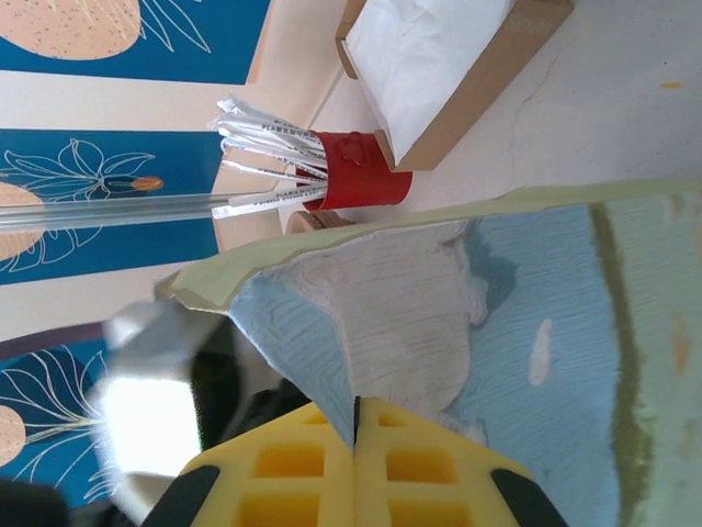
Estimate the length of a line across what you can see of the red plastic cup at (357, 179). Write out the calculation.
Physical span ≈ 8.7 cm
Edge pixels: (356, 132), (358, 206)
Span in pixels = √((358 − 356)² + (206 − 132)²) = 74 px
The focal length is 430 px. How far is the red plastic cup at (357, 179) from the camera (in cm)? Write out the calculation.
Distance = focal length × physical span / span in pixels = 430 × 8.7 / 74 = 50.6 cm
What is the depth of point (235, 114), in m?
0.468
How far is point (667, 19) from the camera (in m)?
0.273
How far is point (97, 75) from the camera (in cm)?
55.9
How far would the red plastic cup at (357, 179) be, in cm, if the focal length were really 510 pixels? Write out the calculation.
Distance = focal length × physical span / span in pixels = 510 × 8.7 / 74 = 60.0 cm
